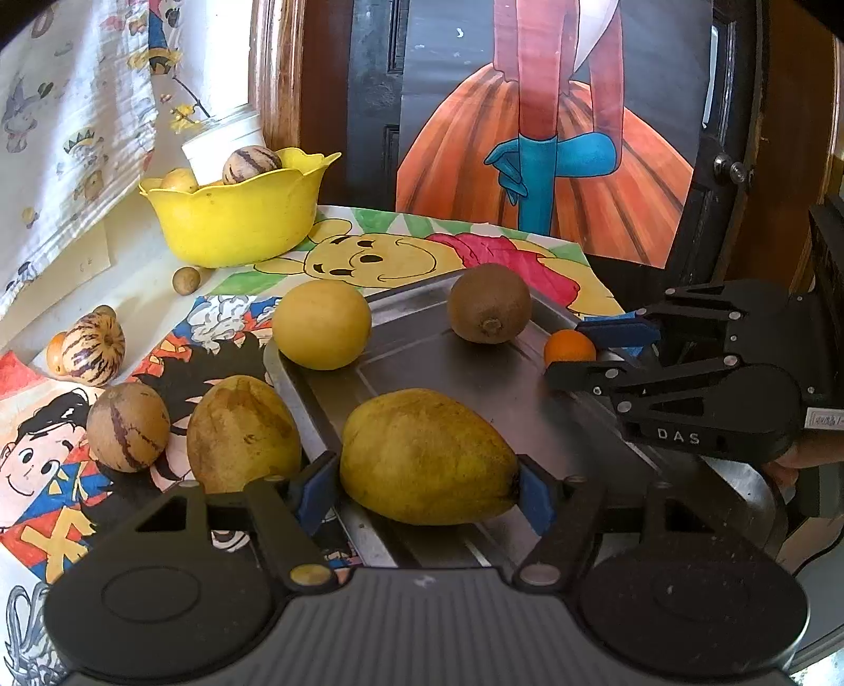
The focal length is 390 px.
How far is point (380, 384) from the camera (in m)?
0.234
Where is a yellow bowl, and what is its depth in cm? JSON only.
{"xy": [237, 221], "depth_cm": 30.2}
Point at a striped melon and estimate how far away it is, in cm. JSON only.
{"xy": [93, 348], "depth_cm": 18.6}
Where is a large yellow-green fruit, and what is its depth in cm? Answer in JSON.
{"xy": [427, 456], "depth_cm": 13.1}
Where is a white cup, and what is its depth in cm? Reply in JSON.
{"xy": [221, 142], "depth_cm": 27.7}
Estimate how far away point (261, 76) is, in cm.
37.5
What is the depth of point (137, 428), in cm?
15.0
